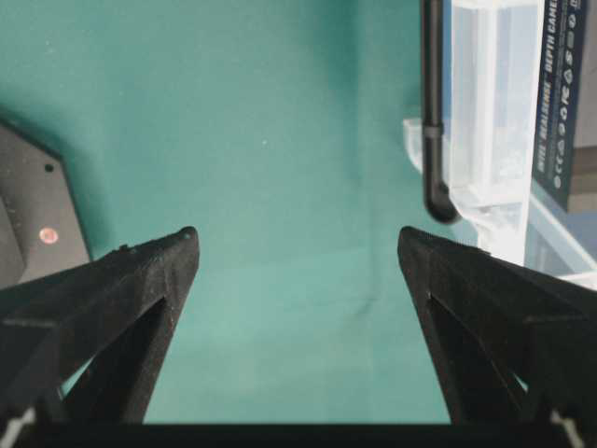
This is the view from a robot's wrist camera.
the point at (546, 180) camera range (centimeters): 28.9
farthest of the case at (490, 131) and the point at (230, 235): point at (230, 235)
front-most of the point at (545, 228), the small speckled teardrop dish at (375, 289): small speckled teardrop dish not found
measured depth of the point at (277, 105) (centimeters): 35.0
